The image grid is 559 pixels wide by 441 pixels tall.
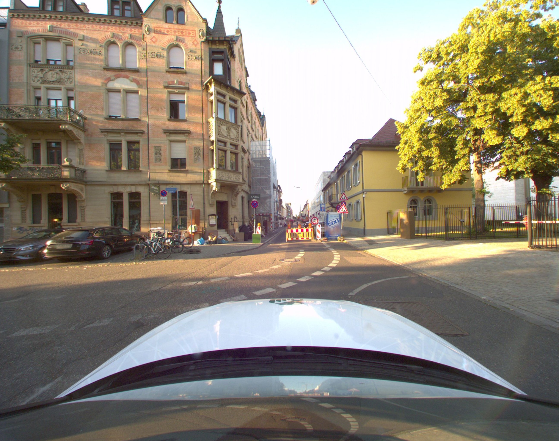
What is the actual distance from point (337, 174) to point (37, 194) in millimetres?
28693

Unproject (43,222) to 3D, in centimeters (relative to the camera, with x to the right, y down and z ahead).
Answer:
(-1669, 23, 1454)

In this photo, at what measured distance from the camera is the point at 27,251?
8.81 meters

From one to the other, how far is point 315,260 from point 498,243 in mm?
9748

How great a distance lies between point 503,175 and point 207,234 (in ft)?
66.8

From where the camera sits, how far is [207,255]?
391 inches

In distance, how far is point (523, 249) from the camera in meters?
8.57

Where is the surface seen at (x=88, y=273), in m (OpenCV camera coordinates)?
(-6.53, 1.78, 6.99)

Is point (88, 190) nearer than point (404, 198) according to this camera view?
Yes

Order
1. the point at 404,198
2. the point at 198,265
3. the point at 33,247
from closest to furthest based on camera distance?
the point at 198,265
the point at 33,247
the point at 404,198

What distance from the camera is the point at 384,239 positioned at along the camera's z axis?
14.9 meters

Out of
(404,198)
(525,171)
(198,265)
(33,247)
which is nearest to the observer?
(198,265)

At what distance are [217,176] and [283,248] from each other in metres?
7.48

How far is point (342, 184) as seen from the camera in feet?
90.8

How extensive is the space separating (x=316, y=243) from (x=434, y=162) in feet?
31.9

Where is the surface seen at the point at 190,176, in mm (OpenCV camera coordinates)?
(-6939, -3120, 15593)

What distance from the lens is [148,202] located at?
1537cm

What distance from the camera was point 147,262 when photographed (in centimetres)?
871

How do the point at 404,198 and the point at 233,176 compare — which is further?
the point at 404,198

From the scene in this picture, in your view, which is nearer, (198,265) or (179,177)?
(198,265)

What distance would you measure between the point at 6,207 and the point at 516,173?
115ft

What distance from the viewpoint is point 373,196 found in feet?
61.4

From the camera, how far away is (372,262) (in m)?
7.81
